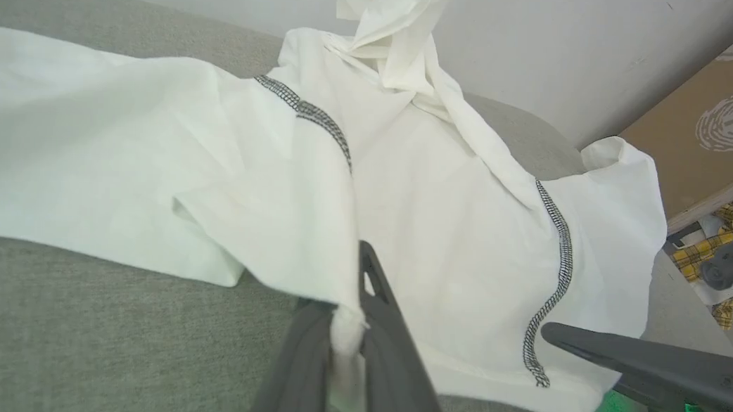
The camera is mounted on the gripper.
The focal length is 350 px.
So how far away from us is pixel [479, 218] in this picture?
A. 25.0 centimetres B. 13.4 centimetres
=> A. 25.0 centimetres
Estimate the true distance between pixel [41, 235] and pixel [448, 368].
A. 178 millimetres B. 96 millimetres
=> A. 178 millimetres
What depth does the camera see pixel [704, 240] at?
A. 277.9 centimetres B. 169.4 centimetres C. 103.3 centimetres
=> C. 103.3 centimetres
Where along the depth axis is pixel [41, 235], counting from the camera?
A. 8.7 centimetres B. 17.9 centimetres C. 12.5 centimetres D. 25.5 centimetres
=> C. 12.5 centimetres
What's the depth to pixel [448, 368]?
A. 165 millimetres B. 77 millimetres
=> A. 165 millimetres
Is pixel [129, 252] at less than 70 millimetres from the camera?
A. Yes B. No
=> B. No
